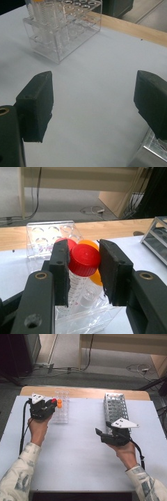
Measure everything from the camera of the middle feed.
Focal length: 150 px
measured depth of the red-capped tube @ (84,261) (cm): 10
the surface at (118,277) distance from viewpoint (cm): 8
the surface at (1,222) distance from viewpoint (cm): 139
the red-capped tube @ (84,261) distance from the surface at (118,277) (cm): 3
